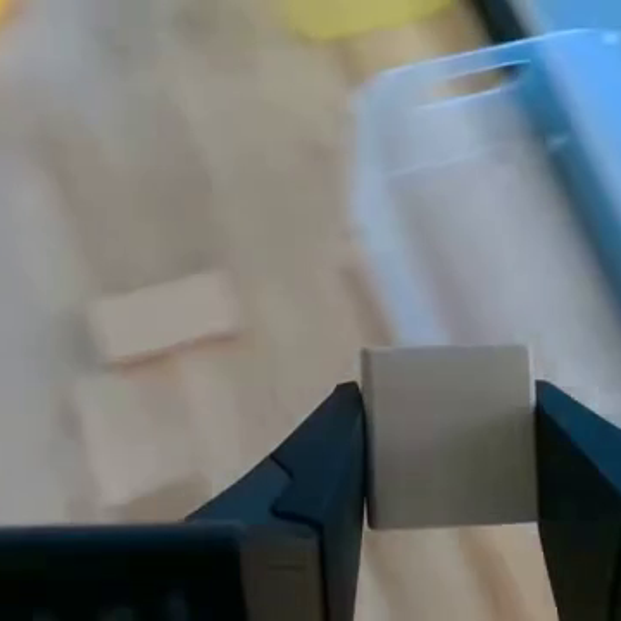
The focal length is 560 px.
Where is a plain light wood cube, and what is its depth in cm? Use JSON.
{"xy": [449, 395], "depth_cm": 9.2}
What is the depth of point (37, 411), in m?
0.241
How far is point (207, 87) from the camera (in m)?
0.300
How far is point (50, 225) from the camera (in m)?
0.262
